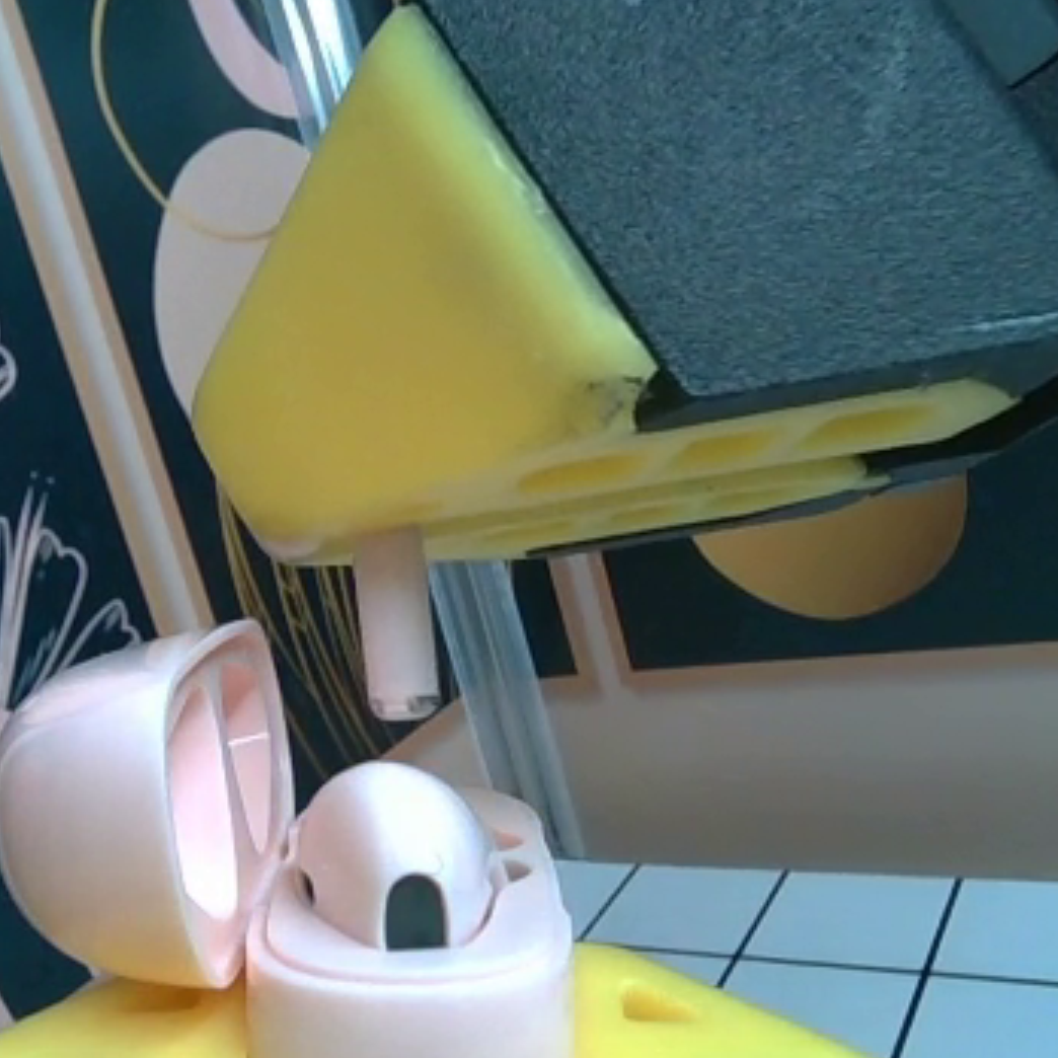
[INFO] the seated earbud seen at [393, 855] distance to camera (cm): 7
